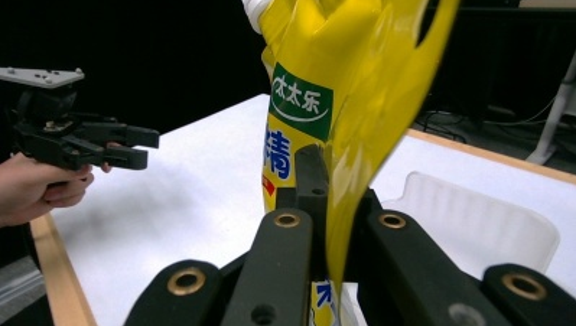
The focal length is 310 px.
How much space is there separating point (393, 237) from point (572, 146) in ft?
6.610

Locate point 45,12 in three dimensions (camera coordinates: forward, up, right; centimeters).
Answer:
(90.6, 43.6, -69.9)

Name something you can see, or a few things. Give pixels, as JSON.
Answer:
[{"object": "yellow pouch", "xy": [350, 94]}]

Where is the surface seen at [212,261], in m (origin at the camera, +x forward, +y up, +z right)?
(0.356, -0.111, -0.084)

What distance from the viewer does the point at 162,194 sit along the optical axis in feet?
1.578

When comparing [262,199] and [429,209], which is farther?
[262,199]

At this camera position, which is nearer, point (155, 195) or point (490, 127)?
point (155, 195)

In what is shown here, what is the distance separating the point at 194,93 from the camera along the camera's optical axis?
1.263 m

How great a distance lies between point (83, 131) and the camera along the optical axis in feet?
1.193

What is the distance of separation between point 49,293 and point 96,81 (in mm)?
884

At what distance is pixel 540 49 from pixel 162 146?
1.668m

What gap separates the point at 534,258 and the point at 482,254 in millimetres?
43

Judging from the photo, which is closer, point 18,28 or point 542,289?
point 542,289

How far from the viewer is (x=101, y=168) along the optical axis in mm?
381

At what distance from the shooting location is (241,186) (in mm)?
472

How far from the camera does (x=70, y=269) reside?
0.379 metres

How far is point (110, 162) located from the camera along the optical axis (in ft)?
1.129

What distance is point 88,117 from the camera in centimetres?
38.2
